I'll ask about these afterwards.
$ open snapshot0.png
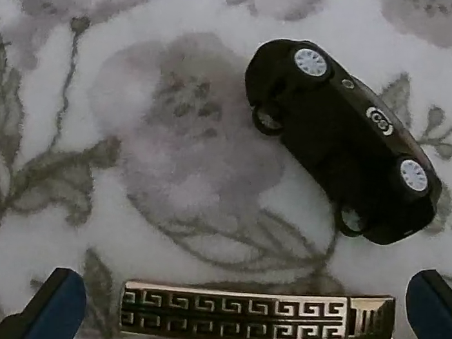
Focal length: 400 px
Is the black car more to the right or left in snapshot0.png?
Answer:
right
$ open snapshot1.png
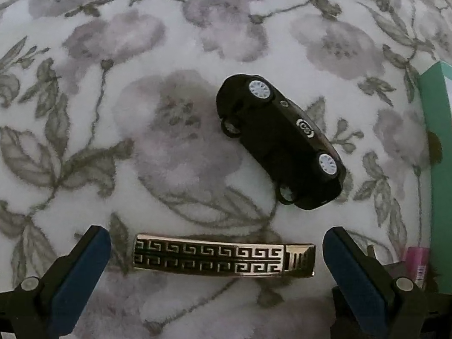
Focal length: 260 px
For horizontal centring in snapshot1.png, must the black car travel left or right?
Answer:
left
